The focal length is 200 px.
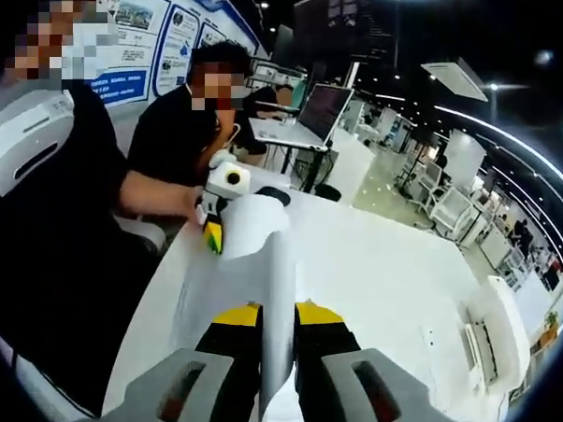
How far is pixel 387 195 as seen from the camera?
3.336 meters

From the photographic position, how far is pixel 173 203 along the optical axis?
0.385m

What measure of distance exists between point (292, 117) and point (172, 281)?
1504mm

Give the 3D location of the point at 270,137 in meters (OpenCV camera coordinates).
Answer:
(-0.035, -0.247, 0.629)

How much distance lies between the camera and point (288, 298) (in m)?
0.097

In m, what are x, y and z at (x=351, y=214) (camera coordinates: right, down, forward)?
(0.236, 0.010, 0.638)

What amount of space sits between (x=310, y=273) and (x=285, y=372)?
0.324 meters

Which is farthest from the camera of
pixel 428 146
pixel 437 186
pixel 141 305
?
pixel 428 146

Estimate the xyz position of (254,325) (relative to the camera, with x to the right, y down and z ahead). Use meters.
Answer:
(-0.012, 0.052, 0.077)

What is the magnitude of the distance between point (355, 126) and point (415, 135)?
1970 mm

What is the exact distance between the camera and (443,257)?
1.977 feet

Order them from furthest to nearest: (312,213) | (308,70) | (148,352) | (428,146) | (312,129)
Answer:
(428,146)
(308,70)
(312,129)
(312,213)
(148,352)

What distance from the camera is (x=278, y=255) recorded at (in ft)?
0.404

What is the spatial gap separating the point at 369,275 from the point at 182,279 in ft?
1.331

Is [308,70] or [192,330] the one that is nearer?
[192,330]

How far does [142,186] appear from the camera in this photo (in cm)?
37.9

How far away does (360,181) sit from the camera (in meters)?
2.093

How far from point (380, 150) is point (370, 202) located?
3264mm

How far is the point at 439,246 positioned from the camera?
2.180 feet

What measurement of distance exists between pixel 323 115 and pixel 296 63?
835 millimetres

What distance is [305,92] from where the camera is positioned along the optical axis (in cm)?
128.6

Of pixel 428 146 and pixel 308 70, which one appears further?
pixel 428 146
